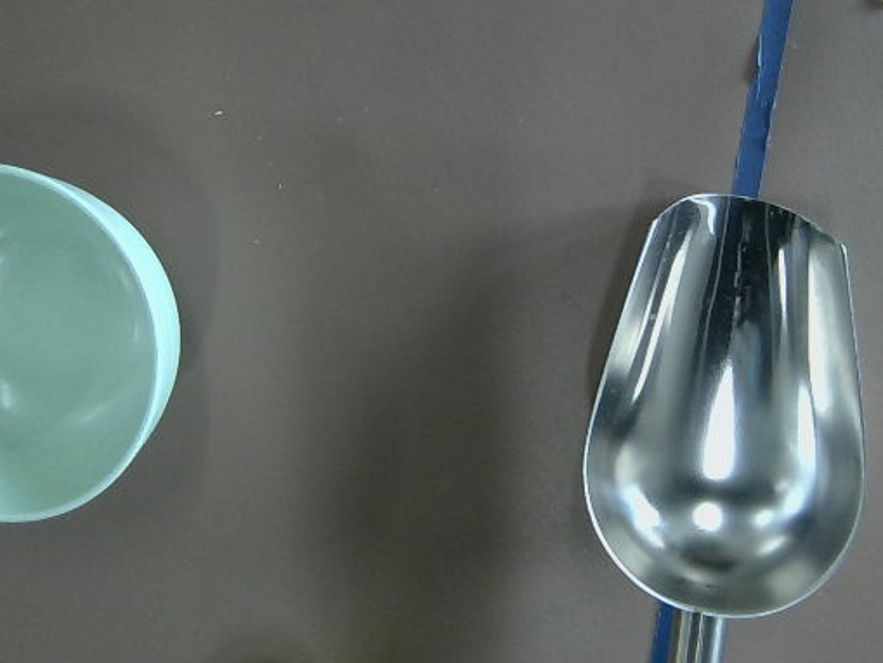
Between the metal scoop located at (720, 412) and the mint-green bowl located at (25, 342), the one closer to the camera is the metal scoop.
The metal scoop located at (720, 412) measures 98 millimetres across.
